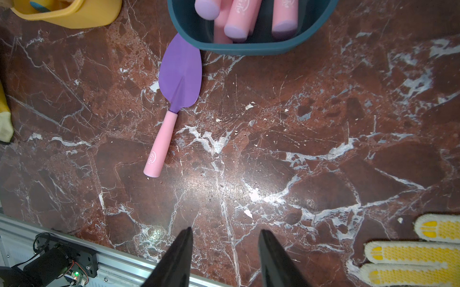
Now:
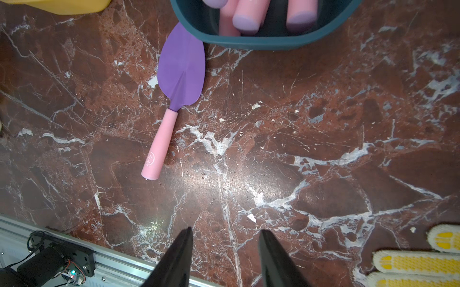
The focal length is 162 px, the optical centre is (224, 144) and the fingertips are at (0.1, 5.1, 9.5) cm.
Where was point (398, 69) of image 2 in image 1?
[375, 69]
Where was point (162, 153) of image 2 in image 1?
[163, 152]
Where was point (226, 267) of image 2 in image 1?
[225, 263]
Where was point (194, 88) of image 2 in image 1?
[192, 91]
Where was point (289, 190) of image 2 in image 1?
[283, 185]
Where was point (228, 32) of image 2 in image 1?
[221, 40]
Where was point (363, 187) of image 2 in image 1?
[351, 180]
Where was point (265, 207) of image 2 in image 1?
[260, 203]
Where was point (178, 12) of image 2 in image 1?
[176, 24]
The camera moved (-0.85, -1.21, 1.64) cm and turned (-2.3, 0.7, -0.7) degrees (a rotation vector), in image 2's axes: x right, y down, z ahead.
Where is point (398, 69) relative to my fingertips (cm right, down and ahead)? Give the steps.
In image 1: (375, 69)
Lens distortion: small
Corrected for the turn = (375, 69) rotated by (2.3, -0.7, 0.7) degrees = (375, 64)
Disparity in x = 375 - 398 = -23 px
Pixels from centre = 375 - 224 = 151 px
Depth = (focal length * move right - pixels from centre * move ahead) / disparity = (162 * (-0.85) - 151 * 1.64) / (-23) = (-137.7 - 247.64) / (-23) = -385.34 / (-23) = 16.8 cm
Right of the camera ~ 18.1 cm
Down from the camera ~ -7.3 cm
Offset = (right, down, depth) - fingertips = (18.1, -7.3, 16.8) - (0.1, 5.1, 9.5) = (18.0, -12.4, 7.3) cm
Is that point where the fingertips would close? no
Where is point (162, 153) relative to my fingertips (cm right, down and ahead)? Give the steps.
In image 1: (163, 152)
Lens distortion: small
Corrected for the turn = (163, 152) rotated by (2.3, -0.7, 0.7) degrees = (161, 145)
Disparity in y = 145 - 153 = -8 px, too small to triangulate
Depth by eye ~ 23.8 cm
Right of the camera = (x - centre x) * depth / focal length = (162 - 224) * 23.8 / 162 = -9.1 cm
Down from the camera = (y - centre y) * depth / focal length = (153 - 144) * 23.8 / 162 = 1.3 cm
Offset = (right, down, depth) - fingertips = (-9.1, 1.3, 23.8) - (0.1, 5.1, 9.5) = (-9.2, -3.8, 14.3) cm
Is that point where the fingertips would close? no
